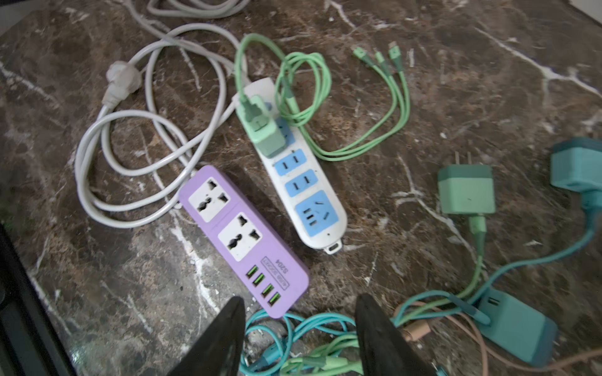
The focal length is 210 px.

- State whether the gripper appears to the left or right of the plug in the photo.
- left
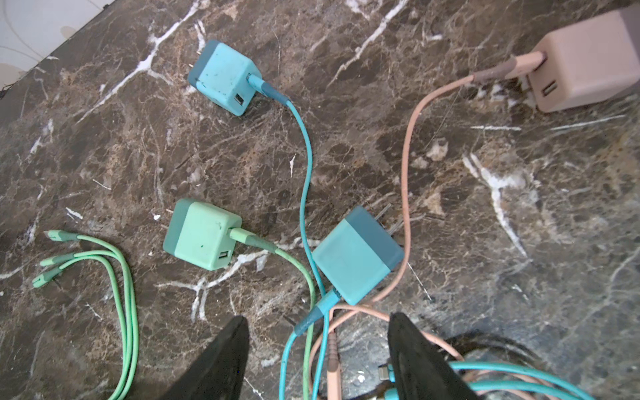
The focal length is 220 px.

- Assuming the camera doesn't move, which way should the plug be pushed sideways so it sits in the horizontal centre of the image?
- right
